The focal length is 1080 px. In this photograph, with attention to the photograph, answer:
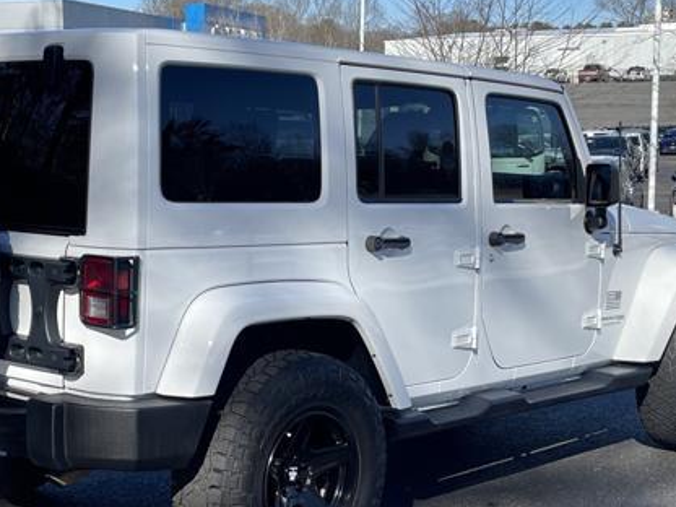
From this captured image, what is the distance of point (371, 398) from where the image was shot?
4349 mm

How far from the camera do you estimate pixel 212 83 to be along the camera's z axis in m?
4.06

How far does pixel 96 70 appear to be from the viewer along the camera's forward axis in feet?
12.6

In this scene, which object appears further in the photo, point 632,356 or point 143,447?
point 632,356

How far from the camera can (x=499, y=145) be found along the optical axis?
209 inches

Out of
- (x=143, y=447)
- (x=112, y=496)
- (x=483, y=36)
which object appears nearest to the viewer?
(x=143, y=447)

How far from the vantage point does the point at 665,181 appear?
38655 millimetres

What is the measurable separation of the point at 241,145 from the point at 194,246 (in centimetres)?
50

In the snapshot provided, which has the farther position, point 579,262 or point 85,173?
point 579,262

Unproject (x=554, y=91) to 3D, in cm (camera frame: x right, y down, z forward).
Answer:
(113, -84, 574)

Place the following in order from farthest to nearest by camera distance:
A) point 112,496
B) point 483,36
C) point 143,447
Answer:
point 483,36, point 112,496, point 143,447

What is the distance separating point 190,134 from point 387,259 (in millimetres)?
1078

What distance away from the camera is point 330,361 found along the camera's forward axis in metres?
4.24

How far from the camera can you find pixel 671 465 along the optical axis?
248 inches

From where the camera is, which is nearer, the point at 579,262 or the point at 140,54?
the point at 140,54

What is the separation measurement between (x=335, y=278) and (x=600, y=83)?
2865 inches

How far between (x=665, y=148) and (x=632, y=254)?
2128 inches

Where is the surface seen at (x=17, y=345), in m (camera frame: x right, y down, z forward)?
(-1.21, 0.35, 4.01)

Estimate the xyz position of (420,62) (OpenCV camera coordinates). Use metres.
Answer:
(0.37, -0.86, 4.93)

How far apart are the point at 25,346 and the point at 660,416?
3.77m

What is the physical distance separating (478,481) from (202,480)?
7.70ft

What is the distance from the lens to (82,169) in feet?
12.6

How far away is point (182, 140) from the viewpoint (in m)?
3.94
